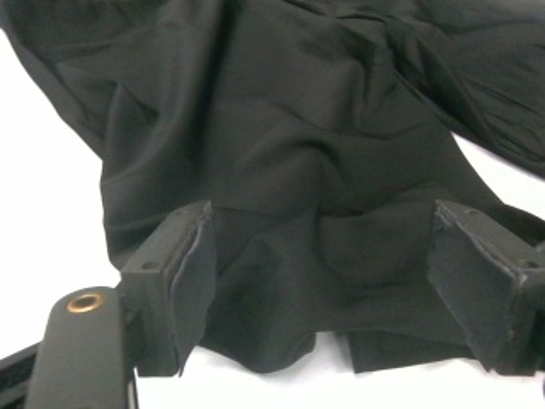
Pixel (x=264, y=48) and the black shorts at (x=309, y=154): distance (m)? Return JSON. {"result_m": 0.091}
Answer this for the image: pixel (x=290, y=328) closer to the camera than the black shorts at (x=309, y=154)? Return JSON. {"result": true}
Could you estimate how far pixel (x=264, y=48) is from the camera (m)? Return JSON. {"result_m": 0.226}
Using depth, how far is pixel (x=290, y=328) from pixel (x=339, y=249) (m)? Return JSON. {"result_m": 0.044}
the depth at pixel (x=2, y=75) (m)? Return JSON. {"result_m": 0.196}
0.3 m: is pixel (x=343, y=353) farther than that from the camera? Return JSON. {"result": false}
